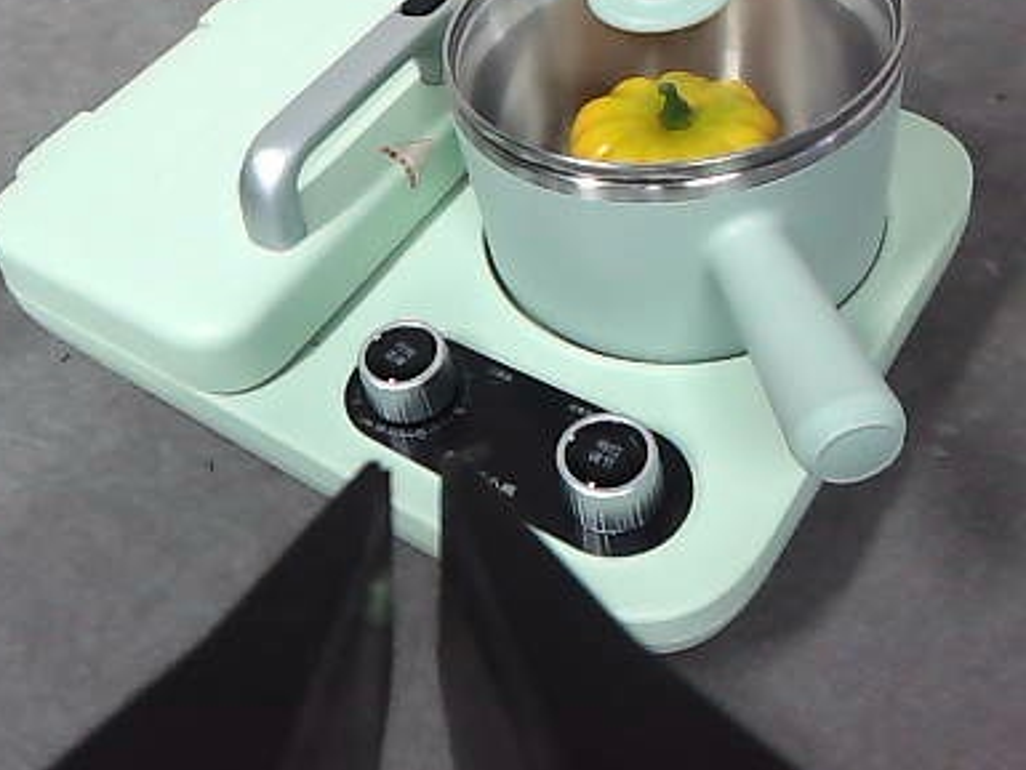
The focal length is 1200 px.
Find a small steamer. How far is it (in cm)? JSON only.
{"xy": [670, 203], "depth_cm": 37.3}
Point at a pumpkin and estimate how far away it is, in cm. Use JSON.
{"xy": [675, 118], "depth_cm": 42.2}
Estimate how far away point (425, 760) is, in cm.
39.8
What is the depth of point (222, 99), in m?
0.538
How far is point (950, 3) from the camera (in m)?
0.620
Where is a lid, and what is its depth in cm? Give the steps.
Position in the image: (680, 6)
Endpoints: (449, 67), (903, 29)
Span in pixels = sqrt((903 - 449)^2 + (67 - 29)^2) = 456 px
Actual span: about 15.2 cm
Distance from the camera = focal length * actual span / span in pixels = 1200 * 15.2 / 456 = 40.0 cm
